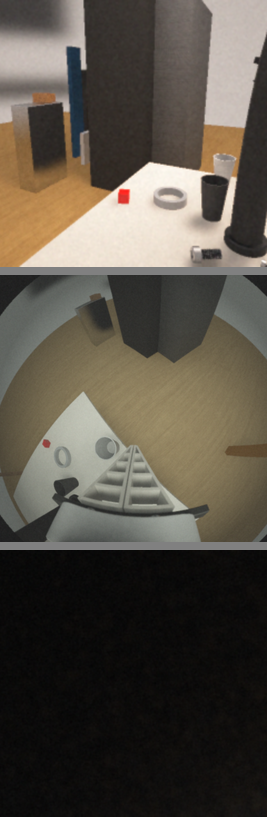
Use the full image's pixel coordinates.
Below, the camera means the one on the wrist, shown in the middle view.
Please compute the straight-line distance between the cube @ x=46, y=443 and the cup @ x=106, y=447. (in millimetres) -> Somewhere around 341 millimetres.
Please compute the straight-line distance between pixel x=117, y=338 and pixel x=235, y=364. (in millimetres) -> Somewhere around 2052 millimetres.
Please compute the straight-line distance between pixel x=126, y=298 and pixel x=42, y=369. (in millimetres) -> Somewhere around 2155 millimetres.
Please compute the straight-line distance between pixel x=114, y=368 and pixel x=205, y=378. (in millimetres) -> Somewhere around 1176 millimetres.
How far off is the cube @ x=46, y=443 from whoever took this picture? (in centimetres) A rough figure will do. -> Approximately 40 centimetres.
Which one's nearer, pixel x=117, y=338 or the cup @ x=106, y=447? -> The cup @ x=106, y=447 is nearer the lens.
